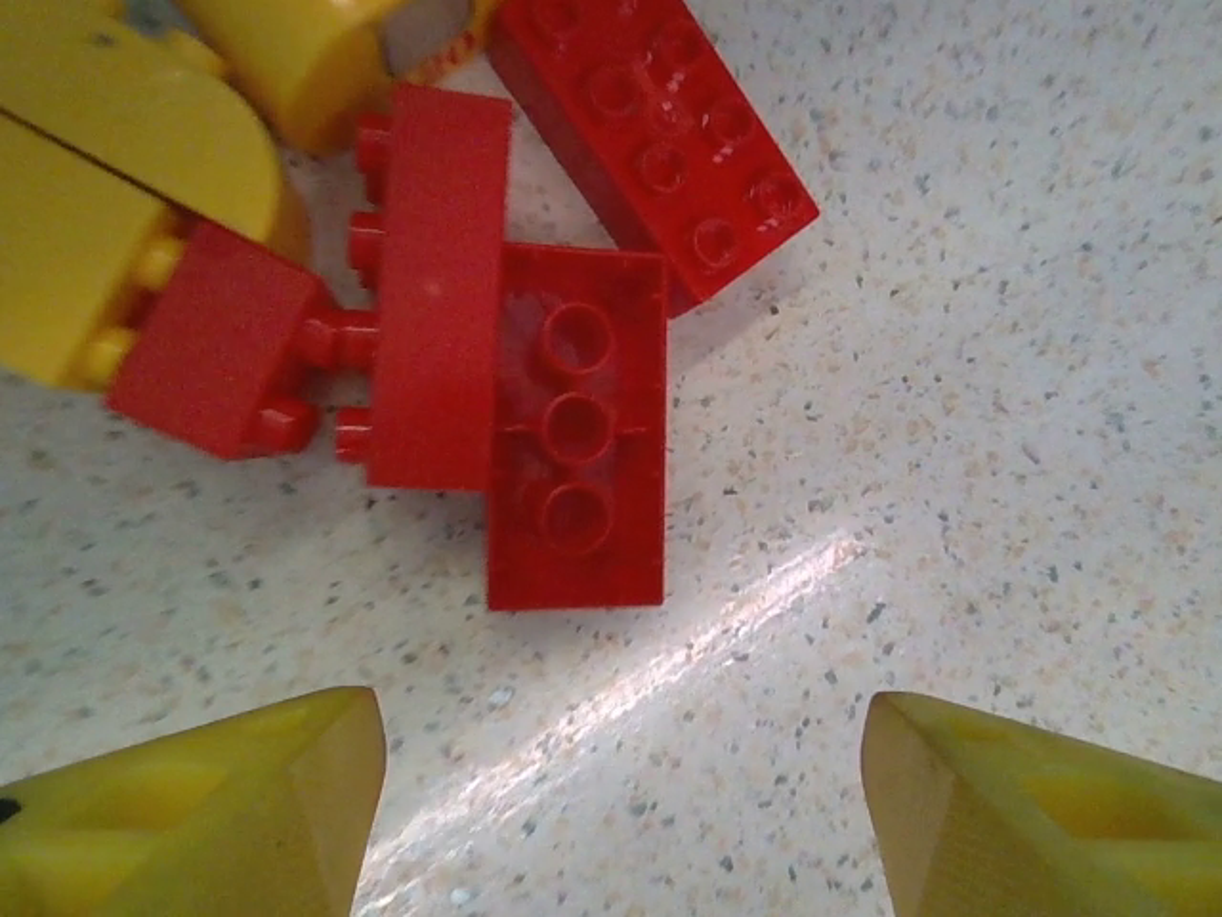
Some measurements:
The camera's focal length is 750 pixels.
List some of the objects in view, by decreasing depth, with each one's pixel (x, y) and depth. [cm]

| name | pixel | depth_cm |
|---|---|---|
| red toy brick | [577, 491] | 13.3 |
| red toy brick | [632, 98] | 13.3 |
| red toy brick | [436, 169] | 11.7 |
| yellow toy brick | [312, 67] | 11.1 |
| red toy brick | [220, 362] | 11.0 |
| yellow toy brick | [155, 115] | 10.7 |
| yellow toy brick | [81, 245] | 10.6 |

